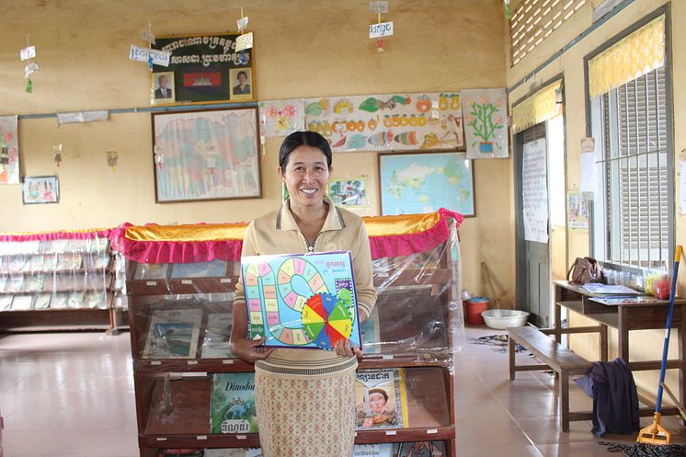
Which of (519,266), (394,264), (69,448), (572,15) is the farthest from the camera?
(519,266)

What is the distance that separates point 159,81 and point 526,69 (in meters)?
4.54

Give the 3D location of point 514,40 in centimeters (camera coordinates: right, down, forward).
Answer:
(208, -228, 664)

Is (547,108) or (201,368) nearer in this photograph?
(201,368)

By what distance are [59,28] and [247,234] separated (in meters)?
6.85

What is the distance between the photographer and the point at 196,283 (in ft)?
9.42

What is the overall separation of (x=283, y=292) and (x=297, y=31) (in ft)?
19.5

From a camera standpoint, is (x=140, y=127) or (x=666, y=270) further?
(x=140, y=127)

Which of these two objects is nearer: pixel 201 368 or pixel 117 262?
pixel 201 368

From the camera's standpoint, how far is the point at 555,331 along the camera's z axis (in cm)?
453

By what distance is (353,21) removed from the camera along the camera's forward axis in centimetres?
698

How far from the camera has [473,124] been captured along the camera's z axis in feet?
22.5

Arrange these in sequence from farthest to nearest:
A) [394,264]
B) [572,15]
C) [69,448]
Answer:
[572,15] > [69,448] > [394,264]

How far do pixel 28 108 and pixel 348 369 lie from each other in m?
7.21

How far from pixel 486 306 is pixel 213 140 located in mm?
4037

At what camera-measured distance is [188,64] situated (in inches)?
277

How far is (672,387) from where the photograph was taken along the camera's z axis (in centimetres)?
361

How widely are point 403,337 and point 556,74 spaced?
11.8 ft

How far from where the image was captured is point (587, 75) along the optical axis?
462 cm

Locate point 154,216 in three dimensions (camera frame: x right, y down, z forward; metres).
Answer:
(-2.48, -0.16, 7.19)

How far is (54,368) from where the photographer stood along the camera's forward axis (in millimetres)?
5379

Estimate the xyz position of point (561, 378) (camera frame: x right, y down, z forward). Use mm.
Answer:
(1377, 945, 3445)

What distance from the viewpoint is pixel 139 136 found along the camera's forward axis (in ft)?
23.5
